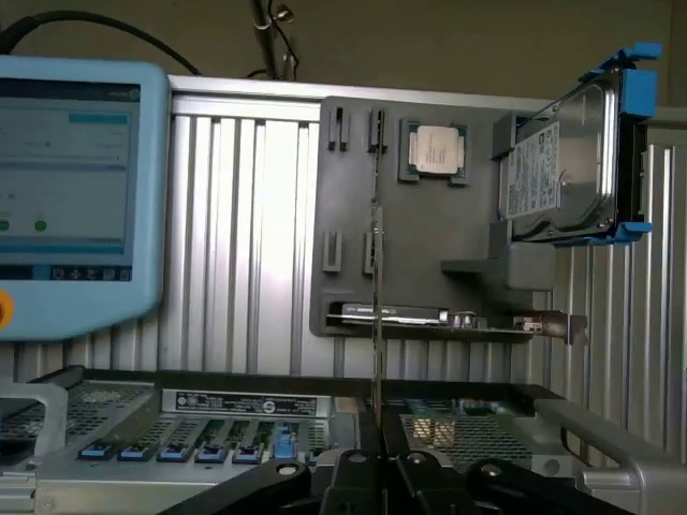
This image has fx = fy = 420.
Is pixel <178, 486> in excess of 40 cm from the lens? Nope
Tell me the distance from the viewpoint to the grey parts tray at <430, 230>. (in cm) 38.8 cm
